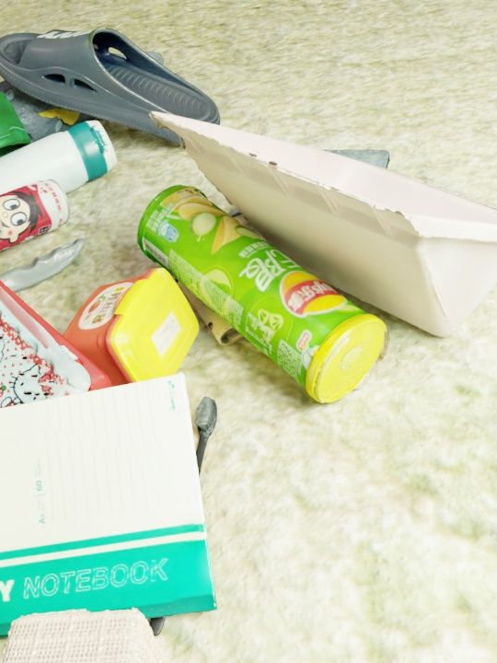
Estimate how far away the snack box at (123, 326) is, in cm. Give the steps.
Edge pixels: (178, 284), (98, 368)
True span parallel to the image plane ≈ 9.2 cm
Apparent span = √((178 − 98)² + (368 − 284)²) = 116 px
Focal length ≈ 840 px
Distance from the camera = focal length × true span ÷ apparent span = 840 × 9.2 ÷ 116 = 66.6 cm
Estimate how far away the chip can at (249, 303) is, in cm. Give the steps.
Edge pixels: (143, 214), (367, 374)
True span parallel to the image plane ≈ 21.1 cm
Apparent span = √((367 − 143)² + (374 − 214)²) = 275 px
Distance from the camera = focal length × true span ÷ apparent span = 840 × 21.1 ÷ 275 = 64.5 cm
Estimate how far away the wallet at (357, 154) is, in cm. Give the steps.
Edge pixels: (231, 208), (390, 155)
True span parallel to the image plane ≈ 15.7 cm
Apparent span = √((390 − 231)² + (208 − 155)²) = 168 px
Distance from the camera = focal length × true span ÷ apparent span = 840 × 15.7 ÷ 168 = 78.5 cm
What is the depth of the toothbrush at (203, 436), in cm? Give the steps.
Edge pixels: (212, 398), (153, 635)
True span parallel to the image plane ≈ 16.5 cm
Apparent span = √((212 − 153)² + (635 − 398)²) = 244 px
Distance from the camera = focal length × true span ÷ apparent span = 840 × 16.5 ÷ 244 = 56.8 cm
